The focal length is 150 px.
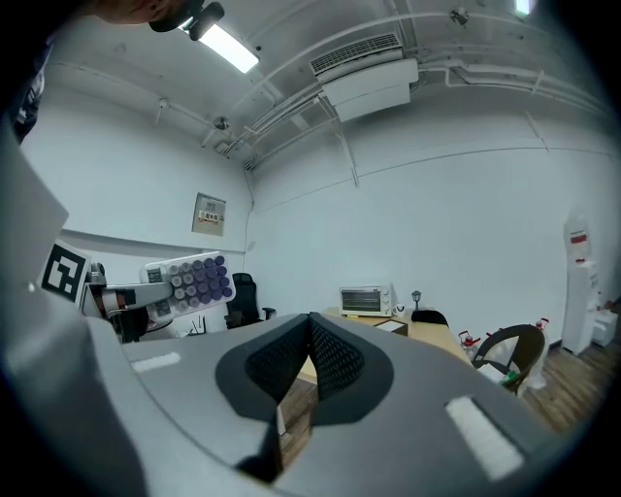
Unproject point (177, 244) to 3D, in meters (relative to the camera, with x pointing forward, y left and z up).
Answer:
(1.366, 1.566, 0.002)

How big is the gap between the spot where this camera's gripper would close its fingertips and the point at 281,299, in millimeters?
1909

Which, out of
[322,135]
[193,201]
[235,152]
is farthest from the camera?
[235,152]

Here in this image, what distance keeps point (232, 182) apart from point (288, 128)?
120.9 centimetres

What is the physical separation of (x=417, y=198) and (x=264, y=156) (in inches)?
89.11

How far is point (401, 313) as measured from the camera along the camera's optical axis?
37.29 inches

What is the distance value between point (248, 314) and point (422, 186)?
8.382ft

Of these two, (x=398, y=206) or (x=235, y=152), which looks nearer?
(x=398, y=206)

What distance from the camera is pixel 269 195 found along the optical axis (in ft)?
7.18

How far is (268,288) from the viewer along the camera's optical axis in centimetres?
199.7

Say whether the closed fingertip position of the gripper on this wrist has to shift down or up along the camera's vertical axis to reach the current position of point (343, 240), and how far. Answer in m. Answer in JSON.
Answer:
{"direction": "up", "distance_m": 0.096}

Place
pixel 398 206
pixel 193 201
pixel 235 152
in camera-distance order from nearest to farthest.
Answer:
pixel 398 206
pixel 193 201
pixel 235 152

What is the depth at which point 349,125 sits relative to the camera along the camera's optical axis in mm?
1585

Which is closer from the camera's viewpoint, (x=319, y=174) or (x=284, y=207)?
(x=319, y=174)

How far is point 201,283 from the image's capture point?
20.4 centimetres

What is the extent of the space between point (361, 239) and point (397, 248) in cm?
35.3

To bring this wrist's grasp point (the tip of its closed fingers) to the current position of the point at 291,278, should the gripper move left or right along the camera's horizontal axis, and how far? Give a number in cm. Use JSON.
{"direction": "left", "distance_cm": 23.8}

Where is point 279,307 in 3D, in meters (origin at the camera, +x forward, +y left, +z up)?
(1.857, 0.418, -0.844)

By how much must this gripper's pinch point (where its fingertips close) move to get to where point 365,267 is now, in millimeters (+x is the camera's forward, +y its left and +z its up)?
(1265, -535, -172)

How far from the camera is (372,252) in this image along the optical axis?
1.35 m

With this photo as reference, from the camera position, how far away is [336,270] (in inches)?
59.94

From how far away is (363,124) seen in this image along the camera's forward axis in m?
1.49

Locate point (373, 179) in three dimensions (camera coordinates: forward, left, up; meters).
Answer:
(1.401, -0.650, 0.685)

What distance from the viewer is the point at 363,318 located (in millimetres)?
1041

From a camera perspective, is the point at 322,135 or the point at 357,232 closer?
the point at 357,232

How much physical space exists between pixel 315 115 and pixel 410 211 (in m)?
1.89

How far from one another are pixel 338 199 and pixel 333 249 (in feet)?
1.86
